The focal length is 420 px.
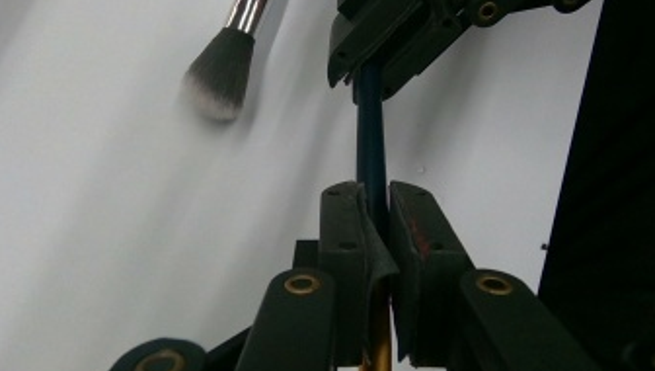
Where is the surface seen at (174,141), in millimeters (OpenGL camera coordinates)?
(-61, 17, -169)

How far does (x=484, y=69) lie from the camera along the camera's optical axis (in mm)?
184

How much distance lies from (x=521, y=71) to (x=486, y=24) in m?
0.070

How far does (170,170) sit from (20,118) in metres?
0.063

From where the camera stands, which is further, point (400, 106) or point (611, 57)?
point (611, 57)

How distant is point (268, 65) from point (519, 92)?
0.356 feet

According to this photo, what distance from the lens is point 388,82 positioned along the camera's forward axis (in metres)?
0.136

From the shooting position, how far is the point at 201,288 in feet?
0.516

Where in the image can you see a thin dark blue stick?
(371, 129)

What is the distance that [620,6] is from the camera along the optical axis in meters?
0.252

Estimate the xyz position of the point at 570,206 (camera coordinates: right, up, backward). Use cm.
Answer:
(13.6, -1.2, -23.4)

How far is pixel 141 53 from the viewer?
0.577 ft

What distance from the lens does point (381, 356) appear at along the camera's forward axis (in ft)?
0.274

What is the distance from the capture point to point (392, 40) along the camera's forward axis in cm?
12.7

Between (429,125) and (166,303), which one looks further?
(429,125)

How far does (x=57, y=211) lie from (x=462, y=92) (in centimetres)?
16.9

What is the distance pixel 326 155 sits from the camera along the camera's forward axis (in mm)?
171
